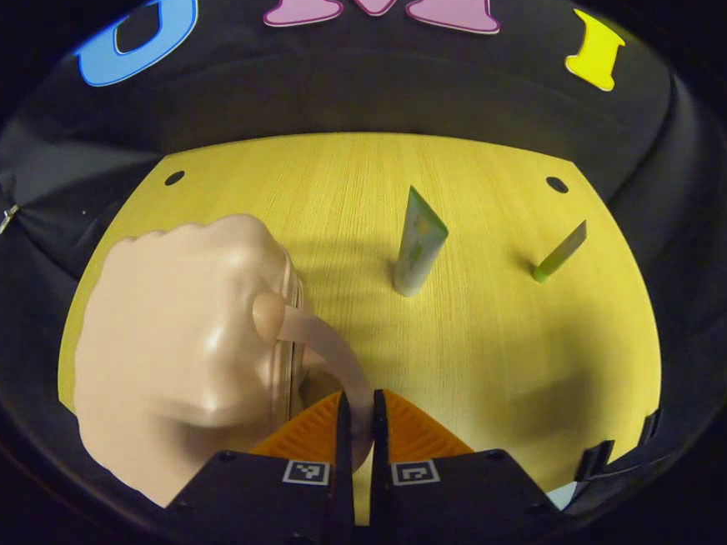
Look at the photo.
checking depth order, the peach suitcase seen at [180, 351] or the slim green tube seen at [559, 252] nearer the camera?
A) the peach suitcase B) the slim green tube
A

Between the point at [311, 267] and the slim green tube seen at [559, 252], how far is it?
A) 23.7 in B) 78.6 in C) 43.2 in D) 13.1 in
D

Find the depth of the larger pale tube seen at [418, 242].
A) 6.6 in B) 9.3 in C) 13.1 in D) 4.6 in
B

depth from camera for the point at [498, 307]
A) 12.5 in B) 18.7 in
A

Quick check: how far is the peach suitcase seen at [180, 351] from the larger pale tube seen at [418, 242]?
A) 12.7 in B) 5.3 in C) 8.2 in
C

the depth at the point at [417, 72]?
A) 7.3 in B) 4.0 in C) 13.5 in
C

